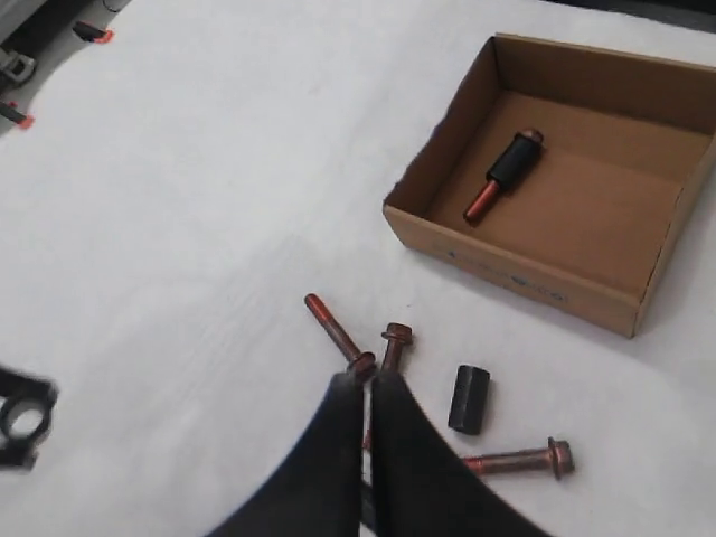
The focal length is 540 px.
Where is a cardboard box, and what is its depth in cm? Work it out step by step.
Position in the image: (580, 239)
Edge pixels: (505, 286), (605, 50)
Size in pixels = √((605 − 505)² + (286 − 50)²) = 256 px
Physical size ≈ 14.8 cm
Distance = focal length × physical size ÷ size in pixels = 540 × 14.8 ÷ 256 = 31.2 cm
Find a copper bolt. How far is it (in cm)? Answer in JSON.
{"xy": [555, 459], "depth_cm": 26.7}
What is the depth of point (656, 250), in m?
0.302
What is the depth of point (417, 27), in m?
0.434
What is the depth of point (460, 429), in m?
0.286
